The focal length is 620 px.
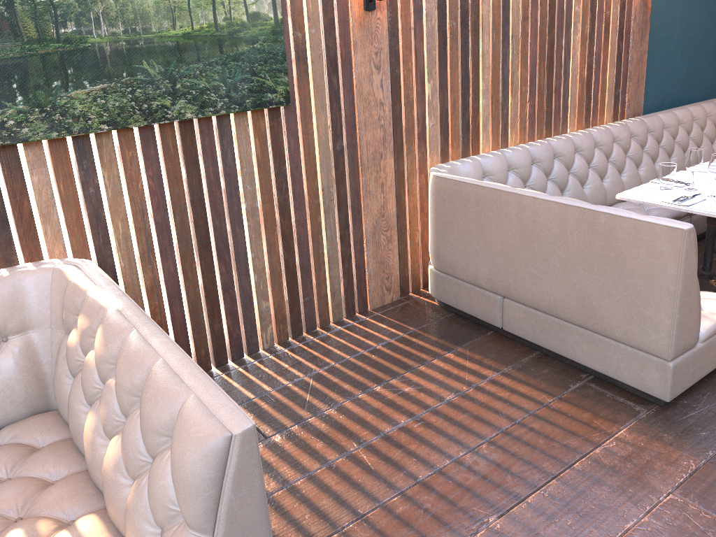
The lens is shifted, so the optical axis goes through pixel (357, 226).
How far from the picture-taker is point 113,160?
2.81 m

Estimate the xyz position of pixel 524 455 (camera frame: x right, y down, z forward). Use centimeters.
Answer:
(68, 94, 254)

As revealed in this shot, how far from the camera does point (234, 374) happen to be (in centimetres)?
329

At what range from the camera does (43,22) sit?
2.47m

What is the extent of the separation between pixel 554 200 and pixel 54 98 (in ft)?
7.49

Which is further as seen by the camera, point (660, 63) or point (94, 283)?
point (660, 63)

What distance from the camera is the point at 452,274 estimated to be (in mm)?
3702

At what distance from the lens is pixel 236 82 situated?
3004 mm

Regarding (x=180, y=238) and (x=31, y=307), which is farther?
(x=180, y=238)

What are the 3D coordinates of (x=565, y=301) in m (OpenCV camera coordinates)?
(1.02, 0.37, 3.05)

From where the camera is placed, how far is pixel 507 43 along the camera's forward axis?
414 cm

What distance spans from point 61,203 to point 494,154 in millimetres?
2612

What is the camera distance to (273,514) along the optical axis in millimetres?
2315

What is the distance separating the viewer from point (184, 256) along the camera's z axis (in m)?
3.11

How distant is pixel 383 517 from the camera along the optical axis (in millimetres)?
2267

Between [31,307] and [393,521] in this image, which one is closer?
[393,521]

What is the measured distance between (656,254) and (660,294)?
0.17m

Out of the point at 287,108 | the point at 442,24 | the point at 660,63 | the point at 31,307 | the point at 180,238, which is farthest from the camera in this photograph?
the point at 660,63

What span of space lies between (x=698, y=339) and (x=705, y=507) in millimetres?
796

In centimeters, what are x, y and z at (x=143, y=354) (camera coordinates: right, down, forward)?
(-62, 37, 180)

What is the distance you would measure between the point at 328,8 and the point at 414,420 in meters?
2.14

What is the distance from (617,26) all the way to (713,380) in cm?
300

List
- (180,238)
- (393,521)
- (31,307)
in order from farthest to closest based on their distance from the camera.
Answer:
(180,238), (31,307), (393,521)
